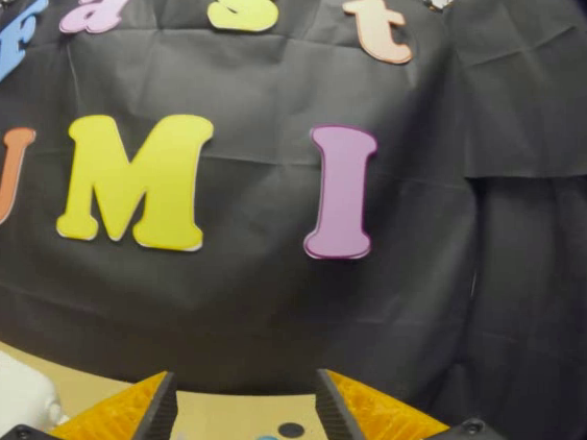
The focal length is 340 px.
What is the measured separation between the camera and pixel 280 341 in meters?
0.787

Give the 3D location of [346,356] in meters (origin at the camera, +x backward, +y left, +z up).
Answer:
(-0.823, -0.151, -0.394)

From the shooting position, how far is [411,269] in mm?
881

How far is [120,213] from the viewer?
721mm

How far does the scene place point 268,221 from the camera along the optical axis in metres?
0.754

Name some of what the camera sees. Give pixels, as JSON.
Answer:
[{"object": "suitcase", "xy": [9, 400]}]

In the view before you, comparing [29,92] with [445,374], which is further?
[445,374]

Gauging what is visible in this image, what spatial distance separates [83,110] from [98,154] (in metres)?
0.165

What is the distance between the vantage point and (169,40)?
0.751 metres

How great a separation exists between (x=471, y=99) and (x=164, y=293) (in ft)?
3.770

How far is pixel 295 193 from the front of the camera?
2.502 ft

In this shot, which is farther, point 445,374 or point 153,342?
point 445,374

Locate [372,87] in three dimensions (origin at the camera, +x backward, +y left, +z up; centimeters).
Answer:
(-83.8, -22.1, 40.2)

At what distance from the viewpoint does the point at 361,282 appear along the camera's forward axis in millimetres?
833

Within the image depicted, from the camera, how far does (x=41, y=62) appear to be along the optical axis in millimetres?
700

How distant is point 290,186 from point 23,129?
0.748 m

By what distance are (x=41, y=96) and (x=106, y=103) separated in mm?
237
